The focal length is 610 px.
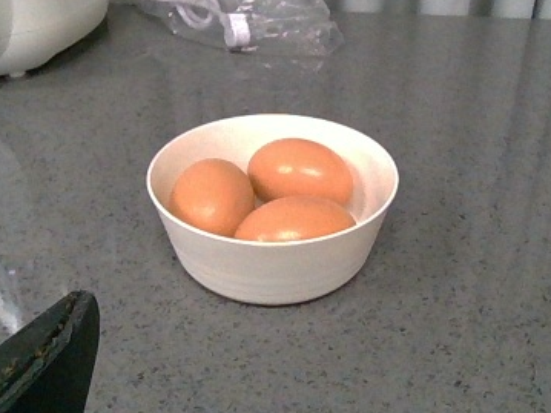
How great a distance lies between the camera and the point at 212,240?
250 mm

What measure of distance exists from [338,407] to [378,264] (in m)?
0.090

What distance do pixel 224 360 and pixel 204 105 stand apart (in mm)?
259

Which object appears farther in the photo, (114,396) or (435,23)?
(435,23)

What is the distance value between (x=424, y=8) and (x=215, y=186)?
50.5 centimetres

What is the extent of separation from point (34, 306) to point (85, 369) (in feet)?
0.669

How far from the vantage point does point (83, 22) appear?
53.6 centimetres

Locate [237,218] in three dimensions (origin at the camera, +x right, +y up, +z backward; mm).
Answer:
(-18, -6, -285)

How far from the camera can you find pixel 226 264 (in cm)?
26.1

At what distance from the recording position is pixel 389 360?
25.7cm

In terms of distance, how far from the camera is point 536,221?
13.37 inches

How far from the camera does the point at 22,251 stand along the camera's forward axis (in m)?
0.317

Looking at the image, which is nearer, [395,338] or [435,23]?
[395,338]

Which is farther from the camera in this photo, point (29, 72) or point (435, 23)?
point (435, 23)

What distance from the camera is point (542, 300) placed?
0.286 metres

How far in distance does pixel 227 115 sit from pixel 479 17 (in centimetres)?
37.4

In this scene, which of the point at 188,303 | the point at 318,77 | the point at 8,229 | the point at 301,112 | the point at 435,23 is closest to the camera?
the point at 188,303

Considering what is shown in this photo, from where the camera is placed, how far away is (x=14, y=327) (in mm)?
273

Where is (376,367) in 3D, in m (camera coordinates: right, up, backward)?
(0.042, -0.066, -0.253)

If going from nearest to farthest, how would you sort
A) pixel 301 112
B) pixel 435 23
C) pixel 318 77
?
pixel 301 112
pixel 318 77
pixel 435 23

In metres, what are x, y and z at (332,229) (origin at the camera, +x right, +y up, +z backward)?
(0.025, -0.010, -0.266)

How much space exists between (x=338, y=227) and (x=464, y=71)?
1.076 ft

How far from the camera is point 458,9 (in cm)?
68.3
